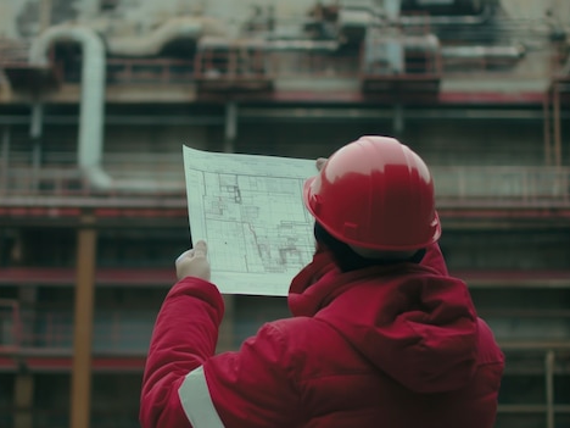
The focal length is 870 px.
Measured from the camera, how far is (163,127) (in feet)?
44.7

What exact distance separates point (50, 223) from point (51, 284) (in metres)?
0.93

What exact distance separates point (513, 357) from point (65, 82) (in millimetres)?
7980

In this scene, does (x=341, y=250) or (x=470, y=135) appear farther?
(x=470, y=135)

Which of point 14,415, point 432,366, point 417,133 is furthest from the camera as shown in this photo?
point 417,133

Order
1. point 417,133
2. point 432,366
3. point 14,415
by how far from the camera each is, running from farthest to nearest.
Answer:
point 417,133, point 14,415, point 432,366

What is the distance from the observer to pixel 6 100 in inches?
527

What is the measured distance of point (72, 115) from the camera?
44.5ft

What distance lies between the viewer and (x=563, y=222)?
11.6 metres

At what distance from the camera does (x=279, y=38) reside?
13.9 meters

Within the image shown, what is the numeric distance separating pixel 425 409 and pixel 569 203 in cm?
1107

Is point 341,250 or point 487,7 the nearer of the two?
point 341,250

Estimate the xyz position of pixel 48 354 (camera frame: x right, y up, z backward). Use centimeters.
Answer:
(-306, -181, -1109)

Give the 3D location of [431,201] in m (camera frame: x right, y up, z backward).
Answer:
(0.22, 0.02, -1.32)

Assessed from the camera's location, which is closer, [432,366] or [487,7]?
[432,366]

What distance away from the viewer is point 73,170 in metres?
12.6

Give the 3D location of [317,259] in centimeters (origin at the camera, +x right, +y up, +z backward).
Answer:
(5, -7, -137)

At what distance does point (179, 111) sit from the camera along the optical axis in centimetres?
1357

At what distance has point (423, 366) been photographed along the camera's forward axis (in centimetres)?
115

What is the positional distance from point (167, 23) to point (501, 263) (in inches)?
249

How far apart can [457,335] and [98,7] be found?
46.1 feet

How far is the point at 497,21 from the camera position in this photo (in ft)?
46.2

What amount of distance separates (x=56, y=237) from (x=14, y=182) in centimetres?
110
